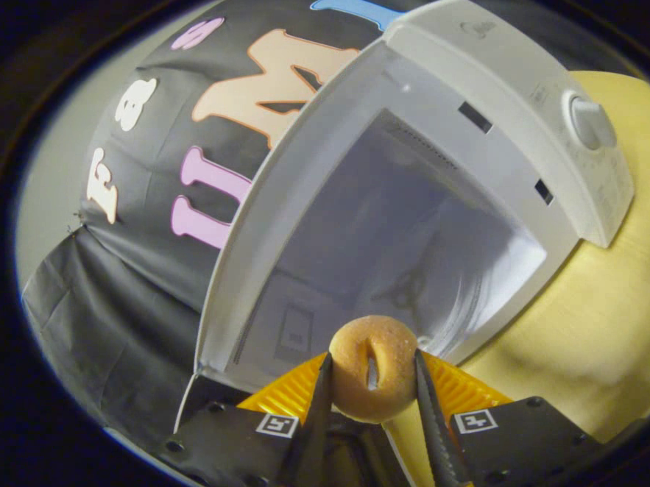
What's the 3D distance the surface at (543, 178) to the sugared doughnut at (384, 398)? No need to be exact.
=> About 19 cm.
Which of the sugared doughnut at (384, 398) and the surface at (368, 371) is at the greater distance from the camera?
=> The surface at (368, 371), by depth.
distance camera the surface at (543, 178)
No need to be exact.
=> Depth: 11 cm.
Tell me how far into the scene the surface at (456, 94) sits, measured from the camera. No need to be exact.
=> It's about 9 cm away.
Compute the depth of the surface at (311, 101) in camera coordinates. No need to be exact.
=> The camera is 10 cm from the surface at (311, 101).
